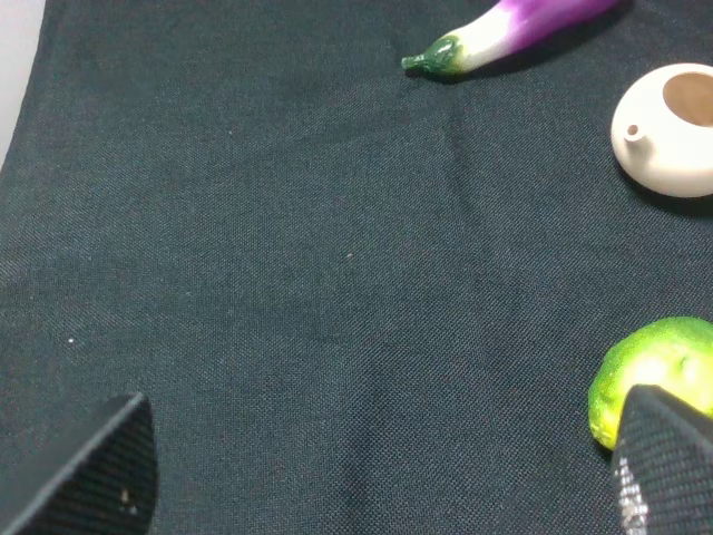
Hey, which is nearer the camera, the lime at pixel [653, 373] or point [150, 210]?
lime at pixel [653, 373]

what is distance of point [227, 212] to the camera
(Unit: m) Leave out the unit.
0.441

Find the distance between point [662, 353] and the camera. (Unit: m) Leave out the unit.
0.327

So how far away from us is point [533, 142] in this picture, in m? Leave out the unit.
0.468

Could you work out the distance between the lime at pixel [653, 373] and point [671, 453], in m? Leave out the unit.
0.247

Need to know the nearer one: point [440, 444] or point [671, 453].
point [671, 453]

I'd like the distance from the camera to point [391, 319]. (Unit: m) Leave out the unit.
0.398

